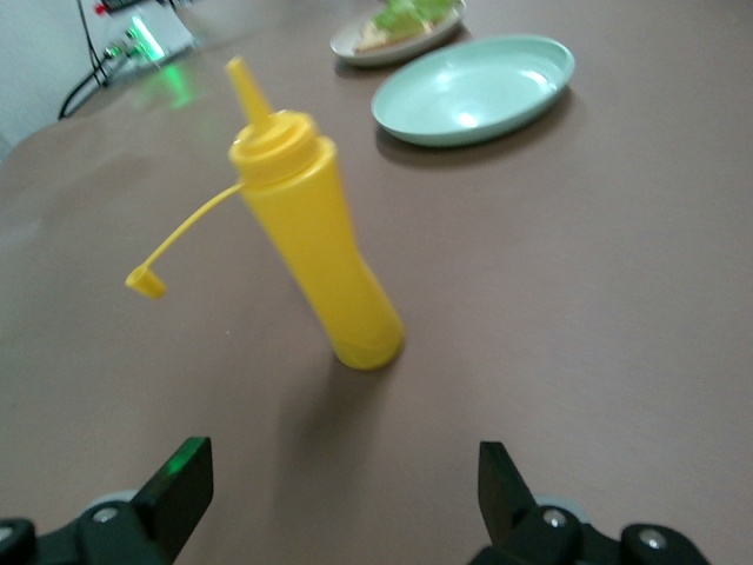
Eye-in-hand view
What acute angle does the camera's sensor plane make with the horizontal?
Approx. 47°

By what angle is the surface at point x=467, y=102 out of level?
Approx. 2°

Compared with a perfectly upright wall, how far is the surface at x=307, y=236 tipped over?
Approx. 1°

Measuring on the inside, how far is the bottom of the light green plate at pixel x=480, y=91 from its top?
Approx. 2.0 centimeters

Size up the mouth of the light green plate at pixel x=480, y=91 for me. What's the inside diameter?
Approx. 19.1 centimeters

